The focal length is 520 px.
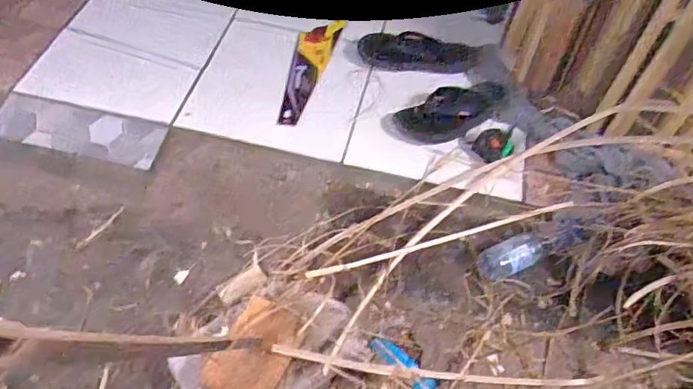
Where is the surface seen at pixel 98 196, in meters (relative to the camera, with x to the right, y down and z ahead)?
(-0.546, 0.004, 1.138)

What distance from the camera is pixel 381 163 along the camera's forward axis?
1180 millimetres

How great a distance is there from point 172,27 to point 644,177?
1.220 meters

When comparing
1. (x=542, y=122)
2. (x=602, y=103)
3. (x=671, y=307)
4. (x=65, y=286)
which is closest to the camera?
(x=671, y=307)

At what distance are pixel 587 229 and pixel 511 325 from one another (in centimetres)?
25.2

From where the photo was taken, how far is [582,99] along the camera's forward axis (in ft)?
3.868

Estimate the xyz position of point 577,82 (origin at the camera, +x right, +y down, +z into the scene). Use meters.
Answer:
(0.531, -0.257, 1.190)

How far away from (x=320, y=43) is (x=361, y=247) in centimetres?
59.1

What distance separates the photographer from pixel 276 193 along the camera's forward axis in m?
1.157

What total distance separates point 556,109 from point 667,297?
1.641 ft

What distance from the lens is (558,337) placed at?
39.43 inches

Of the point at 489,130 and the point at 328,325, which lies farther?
the point at 489,130

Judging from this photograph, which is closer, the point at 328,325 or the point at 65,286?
the point at 328,325

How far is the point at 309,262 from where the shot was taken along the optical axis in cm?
105.4

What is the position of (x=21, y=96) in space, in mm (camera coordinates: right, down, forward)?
(-766, -232, 1218)

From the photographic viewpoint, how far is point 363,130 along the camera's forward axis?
1214 millimetres

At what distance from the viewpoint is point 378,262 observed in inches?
40.78

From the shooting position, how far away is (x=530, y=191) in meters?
1.130

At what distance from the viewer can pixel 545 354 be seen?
0.995 meters

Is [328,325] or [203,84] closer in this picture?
[328,325]

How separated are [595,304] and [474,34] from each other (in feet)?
2.465

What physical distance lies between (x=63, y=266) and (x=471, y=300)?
2.707ft

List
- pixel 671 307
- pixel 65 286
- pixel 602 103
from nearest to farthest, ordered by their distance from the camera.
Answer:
pixel 671 307 < pixel 65 286 < pixel 602 103
